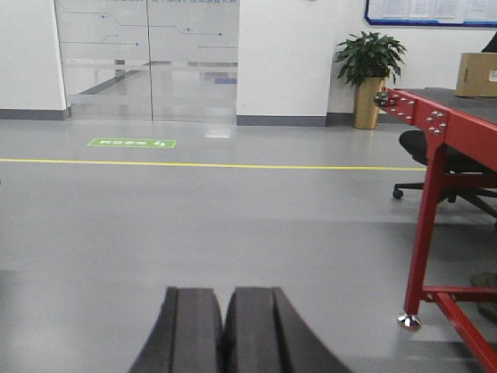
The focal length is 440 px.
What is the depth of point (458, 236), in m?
2.283
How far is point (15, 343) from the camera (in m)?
1.480
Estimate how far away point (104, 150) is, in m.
3.682
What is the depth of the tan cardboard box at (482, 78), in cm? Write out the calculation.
Physical size: about 15.2 cm
Edge pixels: (482, 96), (483, 52)
Size in the image = sqrt((483 - 482)^2 + (96 - 52)^2) = 44 px
Depth = focal length * physical size / size in the image = 440 * 15.2 / 44 = 152.0 cm
